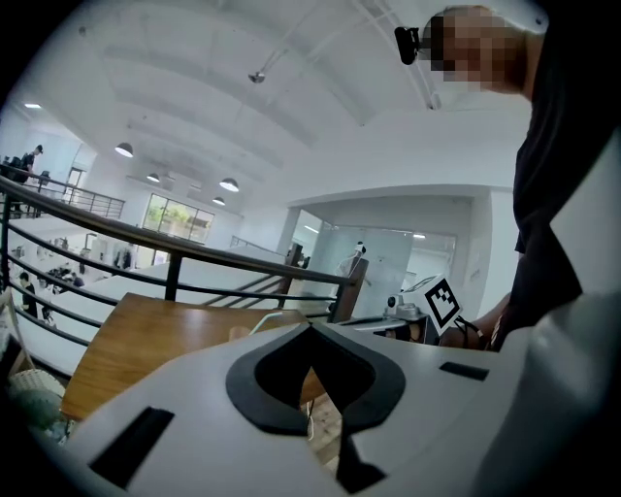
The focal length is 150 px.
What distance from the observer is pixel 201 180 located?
5291 mm

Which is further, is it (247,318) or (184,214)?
(184,214)

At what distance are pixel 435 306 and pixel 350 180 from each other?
7.268ft

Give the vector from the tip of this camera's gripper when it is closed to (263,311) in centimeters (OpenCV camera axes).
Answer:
(-29.6, 33.8, 74.6)

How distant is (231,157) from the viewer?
13.558ft

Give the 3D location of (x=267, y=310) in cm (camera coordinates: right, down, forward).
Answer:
(-27.2, 39.8, 88.8)

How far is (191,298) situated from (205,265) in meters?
0.594

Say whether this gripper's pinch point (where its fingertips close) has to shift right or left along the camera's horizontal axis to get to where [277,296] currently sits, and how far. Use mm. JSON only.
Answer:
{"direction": "left", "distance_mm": 248}

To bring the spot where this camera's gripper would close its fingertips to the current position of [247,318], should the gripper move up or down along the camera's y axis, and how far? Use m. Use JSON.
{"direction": "down", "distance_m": 0.322}

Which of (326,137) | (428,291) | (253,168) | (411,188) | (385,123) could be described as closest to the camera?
(428,291)

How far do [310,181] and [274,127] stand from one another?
1709 millimetres

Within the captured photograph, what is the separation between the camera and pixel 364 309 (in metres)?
3.407

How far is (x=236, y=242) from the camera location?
20.261 ft

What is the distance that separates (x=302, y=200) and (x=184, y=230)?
6227mm

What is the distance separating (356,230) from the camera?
13.732 feet

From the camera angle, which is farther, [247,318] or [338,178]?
[338,178]

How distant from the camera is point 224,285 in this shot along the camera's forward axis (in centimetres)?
213.4

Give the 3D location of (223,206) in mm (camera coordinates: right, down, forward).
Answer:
(-4019, -1996, 6168)

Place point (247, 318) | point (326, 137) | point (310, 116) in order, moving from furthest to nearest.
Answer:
point (326, 137)
point (310, 116)
point (247, 318)

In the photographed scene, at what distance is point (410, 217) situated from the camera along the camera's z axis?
9.271 ft

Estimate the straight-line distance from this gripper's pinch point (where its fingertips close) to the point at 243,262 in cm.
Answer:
82.4

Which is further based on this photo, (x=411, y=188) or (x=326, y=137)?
(x=326, y=137)

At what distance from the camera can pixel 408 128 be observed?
1.422 meters

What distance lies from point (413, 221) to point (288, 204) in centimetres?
294.6

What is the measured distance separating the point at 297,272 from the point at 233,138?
4.441 metres

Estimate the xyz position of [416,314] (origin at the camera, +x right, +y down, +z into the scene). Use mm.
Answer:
(146, 90, 164)

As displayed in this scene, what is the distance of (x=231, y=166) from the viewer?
4.618 meters
